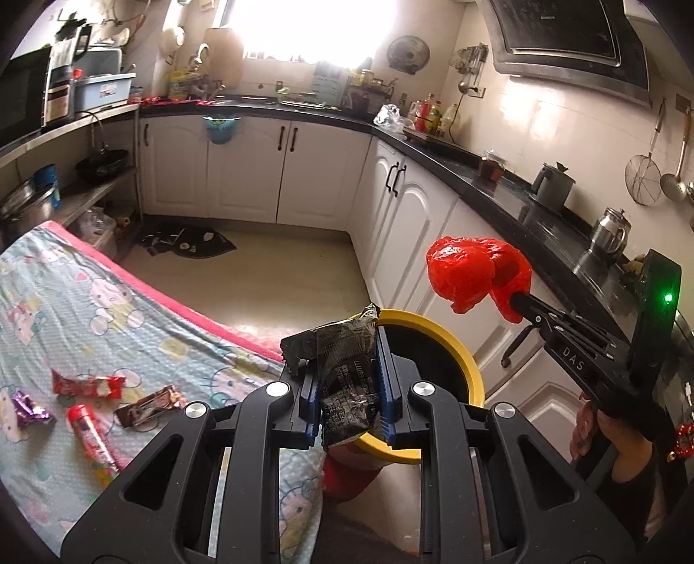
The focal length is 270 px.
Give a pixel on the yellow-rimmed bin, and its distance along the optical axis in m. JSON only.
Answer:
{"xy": [459, 347], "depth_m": 0.442}

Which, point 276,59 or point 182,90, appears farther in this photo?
point 276,59

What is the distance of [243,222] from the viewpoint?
1437 mm

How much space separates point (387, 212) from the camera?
3.400 ft

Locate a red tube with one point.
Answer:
(91, 436)

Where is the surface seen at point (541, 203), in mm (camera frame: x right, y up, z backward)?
(662, 248, -709)

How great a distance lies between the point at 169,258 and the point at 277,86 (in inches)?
49.98

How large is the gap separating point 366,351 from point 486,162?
2.693 feet

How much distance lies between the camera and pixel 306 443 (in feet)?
0.213

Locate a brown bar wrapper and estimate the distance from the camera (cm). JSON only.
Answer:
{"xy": [149, 404], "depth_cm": 18.9}

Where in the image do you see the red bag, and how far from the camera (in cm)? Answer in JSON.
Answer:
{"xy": [475, 271], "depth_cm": 16.8}

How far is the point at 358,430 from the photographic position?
0.083 metres

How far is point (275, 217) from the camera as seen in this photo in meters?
1.455

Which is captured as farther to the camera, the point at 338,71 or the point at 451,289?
the point at 338,71

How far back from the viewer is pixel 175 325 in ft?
0.928

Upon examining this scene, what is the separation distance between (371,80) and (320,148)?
71.6 centimetres

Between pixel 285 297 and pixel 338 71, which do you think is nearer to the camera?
pixel 285 297

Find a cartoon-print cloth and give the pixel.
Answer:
[65,304]

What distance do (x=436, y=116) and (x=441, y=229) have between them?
43.88 inches

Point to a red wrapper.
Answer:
(86, 385)

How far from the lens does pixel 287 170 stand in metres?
1.288

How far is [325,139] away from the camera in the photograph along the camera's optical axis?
1.211 meters

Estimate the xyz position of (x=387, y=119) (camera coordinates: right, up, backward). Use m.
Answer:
(0.216, 0.830, -1.239)
